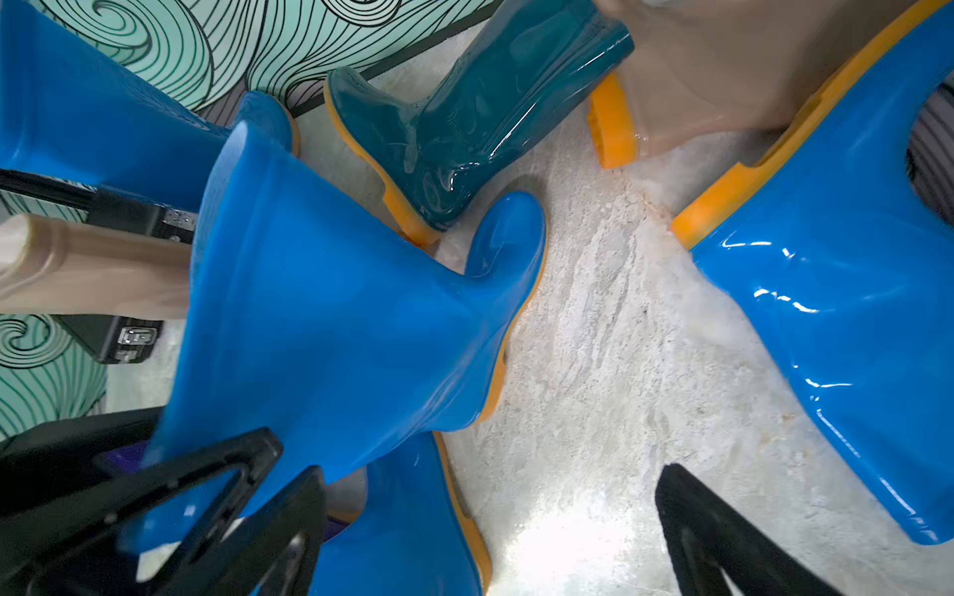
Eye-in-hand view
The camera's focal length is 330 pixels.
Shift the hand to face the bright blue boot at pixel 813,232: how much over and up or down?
Before approaching the bright blue boot at pixel 813,232, the arm must first move 250 mm right and 13 mm up.

